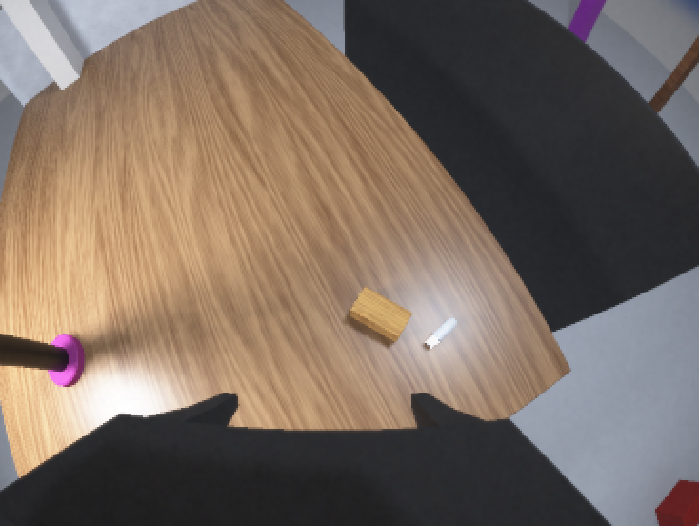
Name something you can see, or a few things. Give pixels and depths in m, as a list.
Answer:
- plug [440, 332]: 0.426 m
- block [379, 313]: 0.414 m

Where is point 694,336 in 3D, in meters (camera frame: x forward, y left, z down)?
(1.137, -1.901, 0.339)

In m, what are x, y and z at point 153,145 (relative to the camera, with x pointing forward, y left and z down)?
(0.589, 0.399, -0.249)

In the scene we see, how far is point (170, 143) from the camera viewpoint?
587 millimetres

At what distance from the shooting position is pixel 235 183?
1.770 ft

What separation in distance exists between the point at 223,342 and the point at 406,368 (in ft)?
0.828

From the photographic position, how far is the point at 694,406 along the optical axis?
99.2 centimetres

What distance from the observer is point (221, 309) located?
0.457 meters

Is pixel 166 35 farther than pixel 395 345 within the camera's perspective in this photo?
Yes

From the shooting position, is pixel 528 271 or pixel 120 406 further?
pixel 528 271

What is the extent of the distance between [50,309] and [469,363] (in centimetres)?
73.1

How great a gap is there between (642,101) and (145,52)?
1.228 m

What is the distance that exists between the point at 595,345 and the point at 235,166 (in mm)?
1476

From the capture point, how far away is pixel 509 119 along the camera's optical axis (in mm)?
762

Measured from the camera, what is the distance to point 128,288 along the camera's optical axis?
472mm

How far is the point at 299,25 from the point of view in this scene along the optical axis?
29.31 inches

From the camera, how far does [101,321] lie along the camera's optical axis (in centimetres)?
45.1

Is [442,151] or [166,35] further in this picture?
[442,151]
